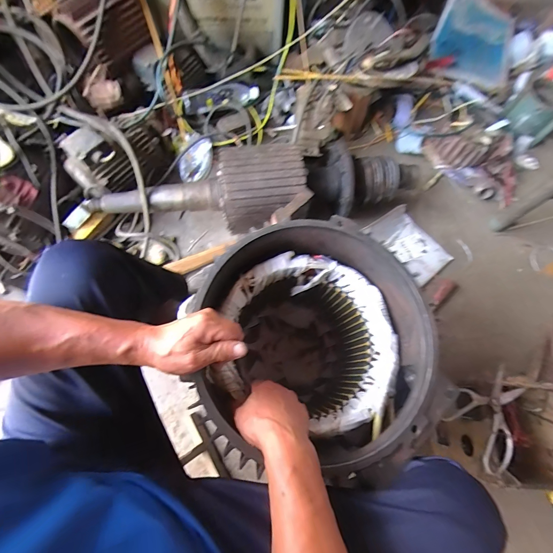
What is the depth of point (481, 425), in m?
0.589
